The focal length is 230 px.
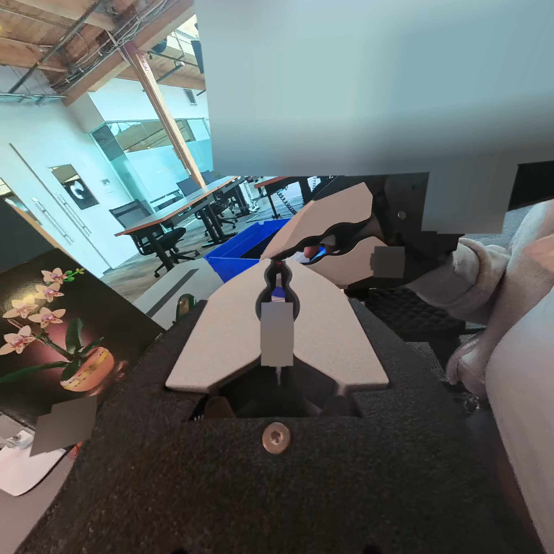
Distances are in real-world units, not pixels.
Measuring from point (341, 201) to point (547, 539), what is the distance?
0.762 ft

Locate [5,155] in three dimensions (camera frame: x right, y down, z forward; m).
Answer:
(-4.146, -1.860, 3.555)

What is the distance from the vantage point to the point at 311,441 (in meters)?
0.049

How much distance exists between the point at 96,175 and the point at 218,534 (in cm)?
629.6

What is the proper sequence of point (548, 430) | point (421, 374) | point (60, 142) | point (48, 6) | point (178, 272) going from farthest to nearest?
point (60, 142) → point (48, 6) → point (178, 272) → point (548, 430) → point (421, 374)

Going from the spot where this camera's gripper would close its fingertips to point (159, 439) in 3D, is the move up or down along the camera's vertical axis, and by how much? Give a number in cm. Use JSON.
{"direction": "down", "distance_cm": 4.4}

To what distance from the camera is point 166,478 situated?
0.044 m

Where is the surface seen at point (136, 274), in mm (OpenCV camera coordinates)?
(-2301, -40, 3794)

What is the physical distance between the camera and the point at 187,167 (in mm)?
4486

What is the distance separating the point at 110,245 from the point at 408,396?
19.198 ft

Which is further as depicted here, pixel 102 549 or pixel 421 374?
pixel 421 374

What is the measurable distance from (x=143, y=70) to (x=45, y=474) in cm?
530.9

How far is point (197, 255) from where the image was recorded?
344.6 cm

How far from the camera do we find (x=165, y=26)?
3.378 metres

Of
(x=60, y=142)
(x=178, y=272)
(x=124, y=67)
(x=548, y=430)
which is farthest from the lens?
(x=60, y=142)

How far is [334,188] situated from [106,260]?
18.551ft

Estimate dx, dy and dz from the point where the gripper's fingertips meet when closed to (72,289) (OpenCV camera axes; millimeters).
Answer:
(-321, 28, 221)

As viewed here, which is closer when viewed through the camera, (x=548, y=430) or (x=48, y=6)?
(x=548, y=430)

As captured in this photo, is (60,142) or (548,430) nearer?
(548,430)

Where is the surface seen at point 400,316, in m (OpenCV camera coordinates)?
(0.210, 0.068, 0.394)

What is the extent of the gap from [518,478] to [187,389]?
24.0cm

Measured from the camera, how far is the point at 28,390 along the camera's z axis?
0.286 m

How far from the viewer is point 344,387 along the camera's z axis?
0.063 m

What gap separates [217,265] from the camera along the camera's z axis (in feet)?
1.915

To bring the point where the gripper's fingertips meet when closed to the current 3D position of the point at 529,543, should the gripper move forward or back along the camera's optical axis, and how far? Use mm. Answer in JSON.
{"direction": "back", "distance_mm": 104}

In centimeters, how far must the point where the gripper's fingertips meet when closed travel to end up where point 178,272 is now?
85.2

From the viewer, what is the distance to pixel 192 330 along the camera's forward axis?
0.269 feet
